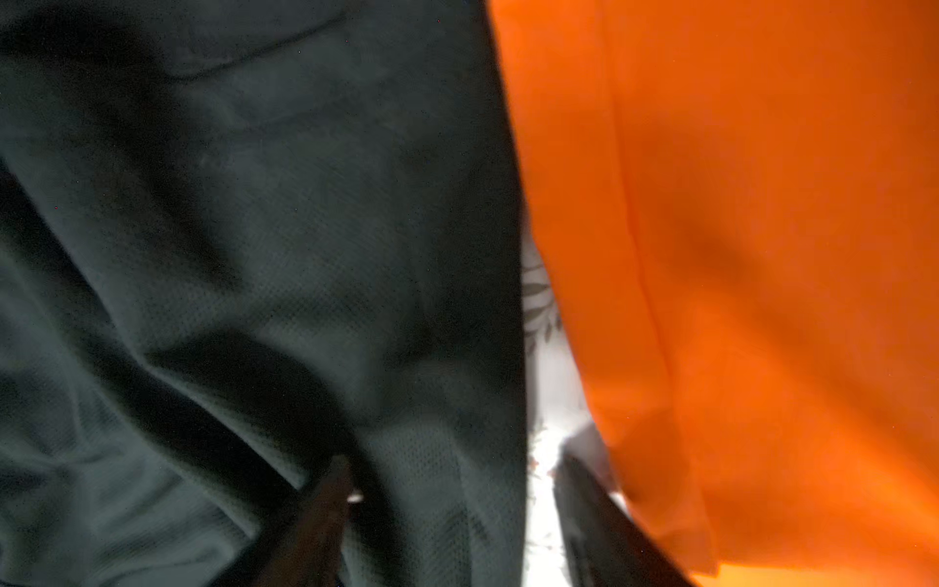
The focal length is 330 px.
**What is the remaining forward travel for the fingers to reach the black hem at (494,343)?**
0.011 m

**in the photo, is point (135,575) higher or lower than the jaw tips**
lower

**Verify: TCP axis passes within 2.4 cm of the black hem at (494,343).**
no

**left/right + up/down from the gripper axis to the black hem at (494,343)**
right by 0.010 m, up by 0.036 m

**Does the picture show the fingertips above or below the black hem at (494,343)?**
below

